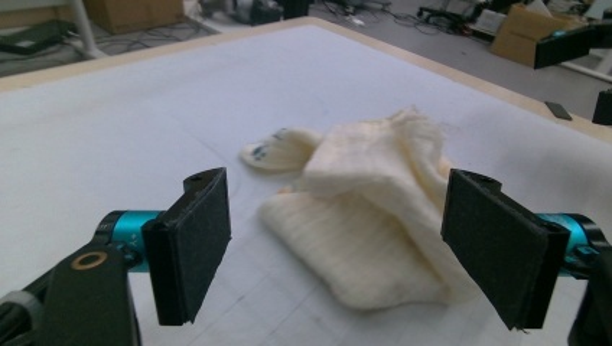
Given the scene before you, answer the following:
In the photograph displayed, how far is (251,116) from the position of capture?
292 millimetres

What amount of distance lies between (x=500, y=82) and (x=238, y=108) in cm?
241.9

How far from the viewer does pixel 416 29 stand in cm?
288.3

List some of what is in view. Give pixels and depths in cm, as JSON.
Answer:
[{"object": "cloth", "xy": [368, 216], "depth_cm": 18.2}]

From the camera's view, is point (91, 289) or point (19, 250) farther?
point (19, 250)

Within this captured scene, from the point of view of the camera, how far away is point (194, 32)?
2150 mm

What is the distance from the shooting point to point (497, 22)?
9.103ft

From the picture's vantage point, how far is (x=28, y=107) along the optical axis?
261 millimetres

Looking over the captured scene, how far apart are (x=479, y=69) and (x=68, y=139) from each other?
2.647 meters

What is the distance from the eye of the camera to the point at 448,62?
2.345 metres

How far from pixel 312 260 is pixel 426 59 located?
457 millimetres

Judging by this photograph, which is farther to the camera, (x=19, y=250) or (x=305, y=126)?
(x=305, y=126)

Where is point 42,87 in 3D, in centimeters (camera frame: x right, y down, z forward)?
(-24.2, -7.9, 28.5)

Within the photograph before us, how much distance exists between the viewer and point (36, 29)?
68.80 inches

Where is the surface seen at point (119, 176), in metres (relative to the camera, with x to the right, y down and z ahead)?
(-0.129, 0.002, 0.215)

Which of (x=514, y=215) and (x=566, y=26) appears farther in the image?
(x=566, y=26)

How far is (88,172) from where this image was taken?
21.5 centimetres

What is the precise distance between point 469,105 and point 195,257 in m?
0.379
